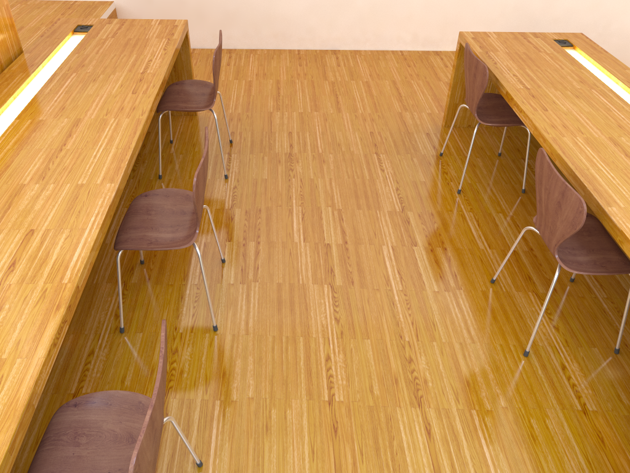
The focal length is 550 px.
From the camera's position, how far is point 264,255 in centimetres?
251

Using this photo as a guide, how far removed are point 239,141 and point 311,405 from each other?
193cm

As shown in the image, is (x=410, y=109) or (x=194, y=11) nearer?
(x=410, y=109)

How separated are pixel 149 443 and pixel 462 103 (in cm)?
302

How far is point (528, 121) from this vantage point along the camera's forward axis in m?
2.37

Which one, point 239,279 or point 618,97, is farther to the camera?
point 618,97

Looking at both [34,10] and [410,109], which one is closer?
[410,109]

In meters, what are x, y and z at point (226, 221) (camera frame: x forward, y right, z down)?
(2.71, -0.44, -0.07)

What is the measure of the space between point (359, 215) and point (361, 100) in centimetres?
140

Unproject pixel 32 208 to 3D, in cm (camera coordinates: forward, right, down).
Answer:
(173, -89, -9)

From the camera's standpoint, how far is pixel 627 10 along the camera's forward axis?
15.2ft

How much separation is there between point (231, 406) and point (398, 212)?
138 cm

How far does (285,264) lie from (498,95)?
5.18ft

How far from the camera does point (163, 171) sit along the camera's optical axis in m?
3.06

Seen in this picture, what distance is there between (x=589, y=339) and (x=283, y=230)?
1.41 m

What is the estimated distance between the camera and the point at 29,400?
118 cm

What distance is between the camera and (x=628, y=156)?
6.92ft

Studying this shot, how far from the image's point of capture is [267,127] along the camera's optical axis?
3526mm

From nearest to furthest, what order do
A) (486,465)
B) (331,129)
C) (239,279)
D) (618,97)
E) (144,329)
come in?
(486,465) → (144,329) → (239,279) → (618,97) → (331,129)

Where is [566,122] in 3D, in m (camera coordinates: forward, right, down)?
(2.32, 1.07, -0.48)

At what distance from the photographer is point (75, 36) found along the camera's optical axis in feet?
10.1

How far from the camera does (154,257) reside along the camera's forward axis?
2.48 meters

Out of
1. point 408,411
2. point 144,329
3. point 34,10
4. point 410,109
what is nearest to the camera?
point 408,411
